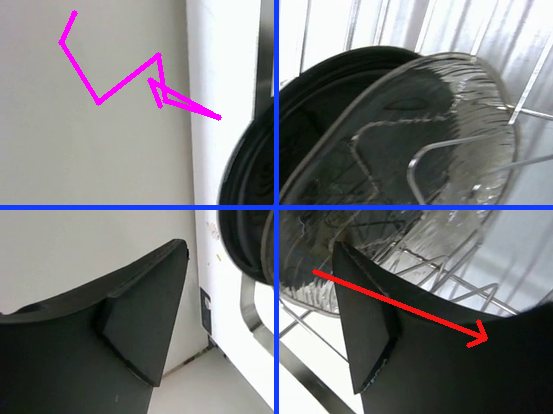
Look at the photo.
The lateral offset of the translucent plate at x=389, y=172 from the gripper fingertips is 7.0 centimetres right.
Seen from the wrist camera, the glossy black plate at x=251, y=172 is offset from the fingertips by 0.4 centimetres left.
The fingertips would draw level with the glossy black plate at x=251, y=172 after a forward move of 3.0 centimetres.
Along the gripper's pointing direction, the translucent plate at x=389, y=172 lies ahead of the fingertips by 5.2 centimetres.
